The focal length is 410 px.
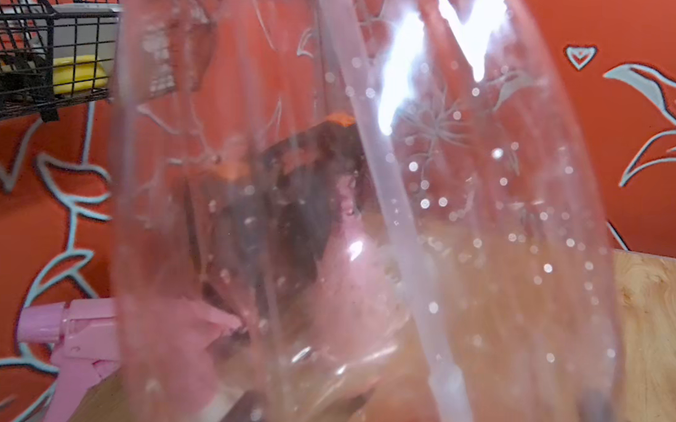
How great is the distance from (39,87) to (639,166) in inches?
27.26

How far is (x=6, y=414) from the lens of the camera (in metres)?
0.471

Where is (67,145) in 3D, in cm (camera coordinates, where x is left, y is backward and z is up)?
(25.5, -47.2, 6.3)

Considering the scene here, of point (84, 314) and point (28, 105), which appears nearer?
point (84, 314)

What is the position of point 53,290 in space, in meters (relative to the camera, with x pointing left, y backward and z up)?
(0.268, -0.487, -0.069)

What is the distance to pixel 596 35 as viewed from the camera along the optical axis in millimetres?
518

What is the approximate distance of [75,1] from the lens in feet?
1.362

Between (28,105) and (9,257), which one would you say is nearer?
(28,105)

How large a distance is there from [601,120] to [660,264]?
0.215 meters

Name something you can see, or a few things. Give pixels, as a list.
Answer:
- transparent bottle (364, 204)

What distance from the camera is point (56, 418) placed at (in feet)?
0.789

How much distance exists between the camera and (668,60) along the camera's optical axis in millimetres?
479

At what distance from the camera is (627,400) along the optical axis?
340 mm

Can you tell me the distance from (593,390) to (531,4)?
490 millimetres

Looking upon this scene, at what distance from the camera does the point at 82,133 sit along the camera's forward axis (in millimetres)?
480

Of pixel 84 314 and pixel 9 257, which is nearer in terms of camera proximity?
pixel 84 314

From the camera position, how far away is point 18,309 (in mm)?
467

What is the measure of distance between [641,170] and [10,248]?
30.04 inches
